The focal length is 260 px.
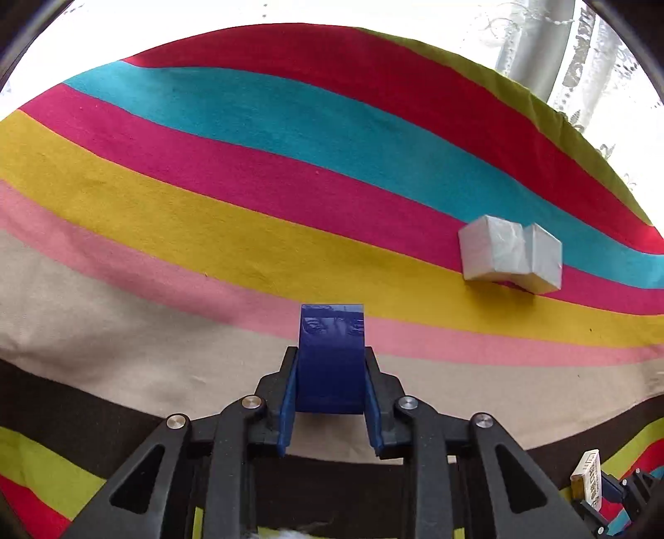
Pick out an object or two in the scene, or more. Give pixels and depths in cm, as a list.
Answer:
- dark blue box (331, 357): 10.4 cm

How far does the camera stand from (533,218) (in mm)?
185

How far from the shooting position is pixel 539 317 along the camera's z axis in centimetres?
16.0

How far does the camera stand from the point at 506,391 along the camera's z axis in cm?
12.7

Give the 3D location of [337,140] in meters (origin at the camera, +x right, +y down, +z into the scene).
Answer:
(0.007, -0.102, 0.158)

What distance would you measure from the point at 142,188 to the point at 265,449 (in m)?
0.14

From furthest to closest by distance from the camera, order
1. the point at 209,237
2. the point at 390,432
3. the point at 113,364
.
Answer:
the point at 209,237 > the point at 113,364 > the point at 390,432

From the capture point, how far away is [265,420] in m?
0.07

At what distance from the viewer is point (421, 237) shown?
170 mm

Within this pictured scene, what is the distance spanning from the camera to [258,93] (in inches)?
5.57

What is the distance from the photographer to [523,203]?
18.2 cm

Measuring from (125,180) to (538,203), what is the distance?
0.34 m

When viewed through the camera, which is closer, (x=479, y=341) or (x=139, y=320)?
(x=139, y=320)

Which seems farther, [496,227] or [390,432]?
[496,227]

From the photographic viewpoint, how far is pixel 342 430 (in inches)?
4.49

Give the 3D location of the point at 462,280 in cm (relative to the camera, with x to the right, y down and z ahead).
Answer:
(9.8, -0.4, 16.8)

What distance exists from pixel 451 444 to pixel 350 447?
62 millimetres

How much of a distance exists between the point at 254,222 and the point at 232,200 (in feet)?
0.07
